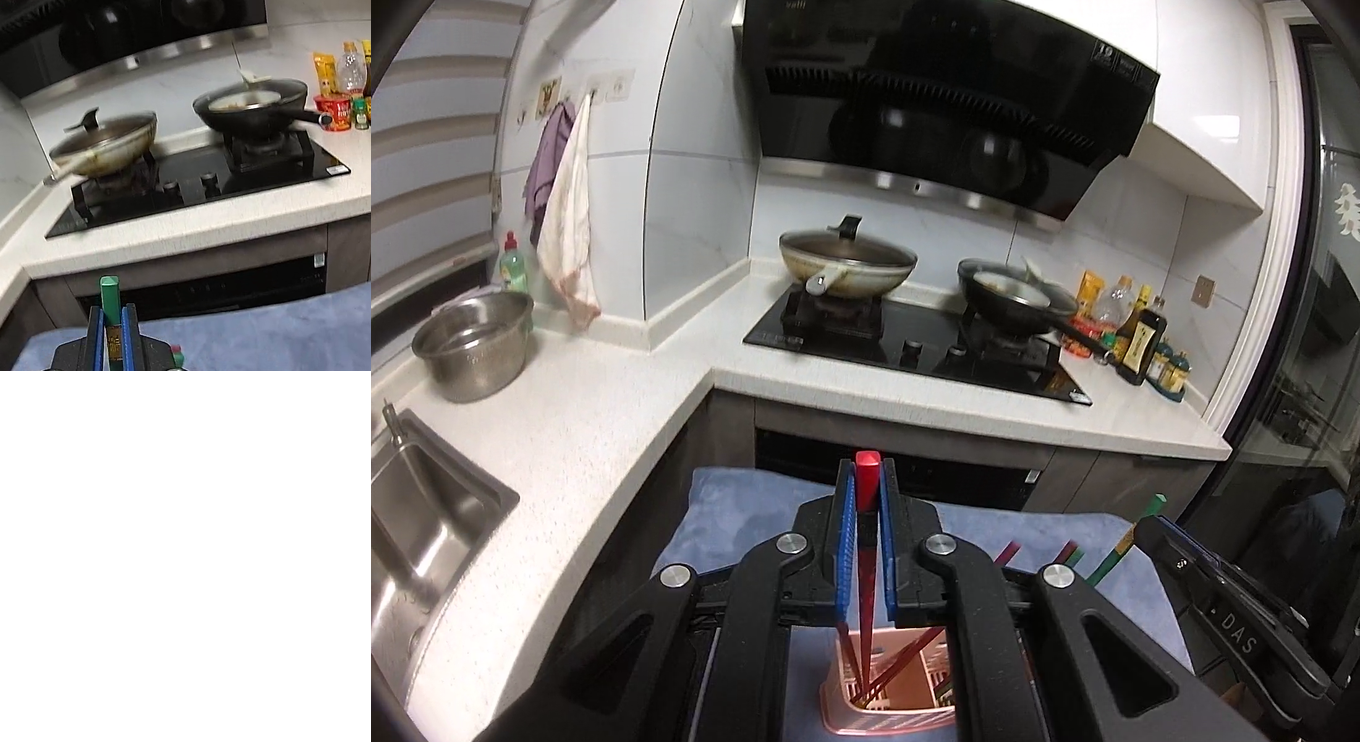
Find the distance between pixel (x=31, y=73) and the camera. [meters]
Close to 0.936 m.
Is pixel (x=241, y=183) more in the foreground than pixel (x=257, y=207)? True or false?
False
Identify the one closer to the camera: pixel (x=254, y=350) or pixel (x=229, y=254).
Should be pixel (x=254, y=350).
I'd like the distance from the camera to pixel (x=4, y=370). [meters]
Maybe 0.475 m.
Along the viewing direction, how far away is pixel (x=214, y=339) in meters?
That's 0.418 m.
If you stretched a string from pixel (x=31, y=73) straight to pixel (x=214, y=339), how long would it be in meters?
0.966 m
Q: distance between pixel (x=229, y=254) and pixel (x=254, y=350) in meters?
About 0.264 m.
